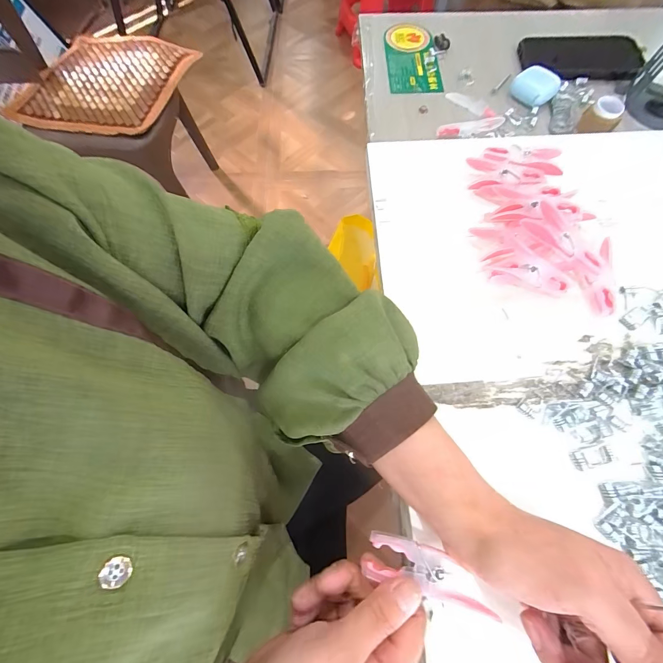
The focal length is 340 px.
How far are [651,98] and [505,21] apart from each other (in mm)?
213

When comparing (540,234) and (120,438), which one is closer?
(120,438)

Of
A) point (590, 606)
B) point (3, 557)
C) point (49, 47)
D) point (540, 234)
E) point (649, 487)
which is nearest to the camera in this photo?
point (3, 557)

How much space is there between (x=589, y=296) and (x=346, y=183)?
117.7 cm

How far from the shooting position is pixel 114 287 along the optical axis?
180mm

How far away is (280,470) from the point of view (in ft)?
1.473

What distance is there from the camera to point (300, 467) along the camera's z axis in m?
0.449

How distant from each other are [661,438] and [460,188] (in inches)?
10.38

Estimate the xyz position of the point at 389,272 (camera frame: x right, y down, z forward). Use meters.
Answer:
(0.054, -0.056, 0.321)

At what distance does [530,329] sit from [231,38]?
6.155ft

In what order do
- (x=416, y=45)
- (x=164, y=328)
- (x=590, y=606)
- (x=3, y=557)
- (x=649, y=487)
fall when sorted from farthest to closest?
(x=416, y=45) → (x=649, y=487) → (x=164, y=328) → (x=590, y=606) → (x=3, y=557)

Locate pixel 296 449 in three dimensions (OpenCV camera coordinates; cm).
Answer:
(-4.8, 15.9, 45.6)

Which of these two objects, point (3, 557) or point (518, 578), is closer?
point (3, 557)

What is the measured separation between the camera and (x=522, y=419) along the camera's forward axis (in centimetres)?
26.0

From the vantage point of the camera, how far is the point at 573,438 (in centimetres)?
25.3

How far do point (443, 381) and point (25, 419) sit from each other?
25.3cm

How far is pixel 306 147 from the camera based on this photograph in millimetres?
1341

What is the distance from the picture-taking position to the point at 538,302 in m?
0.299

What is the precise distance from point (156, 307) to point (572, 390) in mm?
305

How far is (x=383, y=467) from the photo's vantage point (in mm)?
226

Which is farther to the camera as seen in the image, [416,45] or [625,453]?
[416,45]

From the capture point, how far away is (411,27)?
0.483 meters

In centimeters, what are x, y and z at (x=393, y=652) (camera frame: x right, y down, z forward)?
(3.4, 17.9, 18.9)
